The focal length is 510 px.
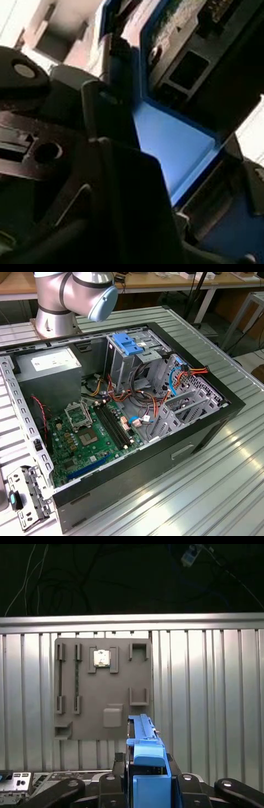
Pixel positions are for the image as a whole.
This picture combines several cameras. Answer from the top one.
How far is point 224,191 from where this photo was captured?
0.131 m

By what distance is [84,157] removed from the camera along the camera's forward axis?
10.0 centimetres

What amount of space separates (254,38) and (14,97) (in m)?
0.060

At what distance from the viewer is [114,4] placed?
21.9cm

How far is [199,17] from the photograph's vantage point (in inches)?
4.99

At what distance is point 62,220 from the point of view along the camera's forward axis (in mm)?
98

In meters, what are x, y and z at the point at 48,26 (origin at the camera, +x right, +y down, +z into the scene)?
(-0.078, -0.098, 0.471)

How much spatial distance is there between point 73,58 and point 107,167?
0.393 metres

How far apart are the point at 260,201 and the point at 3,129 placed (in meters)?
0.060

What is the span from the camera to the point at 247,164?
132 millimetres

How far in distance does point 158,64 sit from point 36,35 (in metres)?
0.316

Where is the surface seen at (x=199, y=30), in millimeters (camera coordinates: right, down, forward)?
(17, -25, 127)

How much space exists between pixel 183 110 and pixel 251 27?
27 mm

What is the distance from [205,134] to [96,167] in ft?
0.153

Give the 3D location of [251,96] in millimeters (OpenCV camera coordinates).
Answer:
(31, -9, 132)

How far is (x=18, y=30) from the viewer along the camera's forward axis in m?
0.482

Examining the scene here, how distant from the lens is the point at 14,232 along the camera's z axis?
170.9 centimetres

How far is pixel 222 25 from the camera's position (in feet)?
0.413
